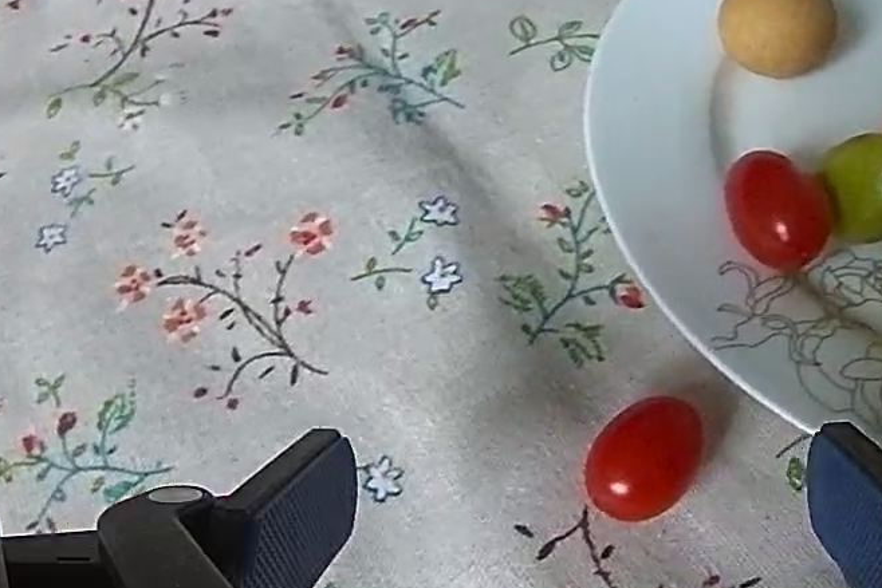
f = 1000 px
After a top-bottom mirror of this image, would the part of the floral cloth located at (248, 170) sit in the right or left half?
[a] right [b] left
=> b
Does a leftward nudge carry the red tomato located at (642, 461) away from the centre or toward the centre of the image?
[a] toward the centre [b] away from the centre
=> a
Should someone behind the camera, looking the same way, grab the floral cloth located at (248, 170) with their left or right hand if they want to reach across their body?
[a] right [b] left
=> a
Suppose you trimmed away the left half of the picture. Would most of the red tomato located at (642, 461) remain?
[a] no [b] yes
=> b
